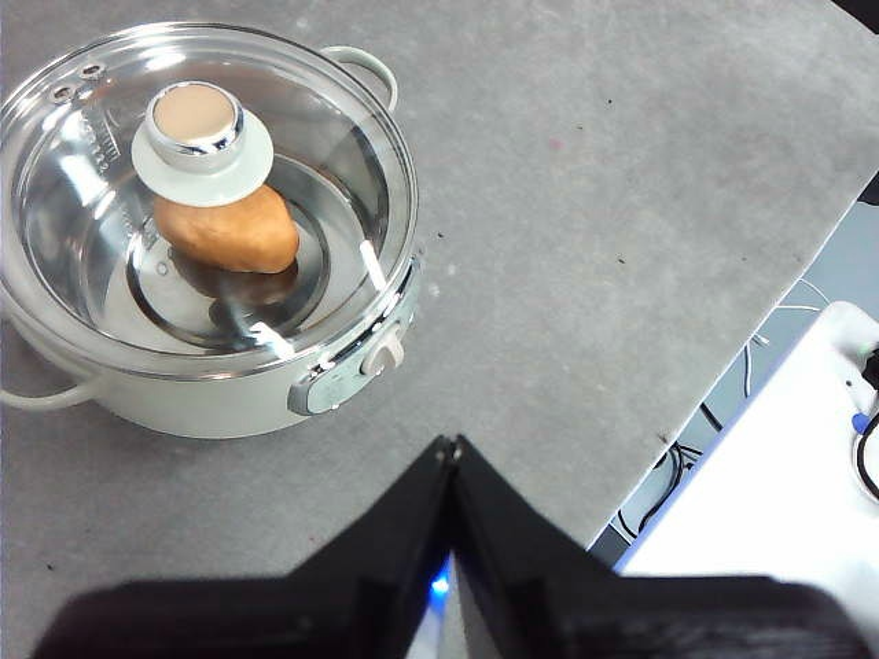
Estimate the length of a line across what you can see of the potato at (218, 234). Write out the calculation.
Actual span ≈ 8.0 cm
Edges: (167, 240), (296, 226)
Apparent span = √((296 - 167)² + (240 - 226)²) = 130 px
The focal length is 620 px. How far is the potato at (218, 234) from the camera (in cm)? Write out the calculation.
Distance = focal length × actual span / apparent span = 620 × 8.0 / 130 = 38.2 cm
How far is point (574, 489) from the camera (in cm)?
47.1
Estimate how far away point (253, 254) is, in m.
0.41
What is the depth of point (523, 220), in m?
0.56
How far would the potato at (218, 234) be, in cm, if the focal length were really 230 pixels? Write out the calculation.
Distance = focal length × actual span / apparent span = 230 × 8.0 / 130 = 14.2 cm
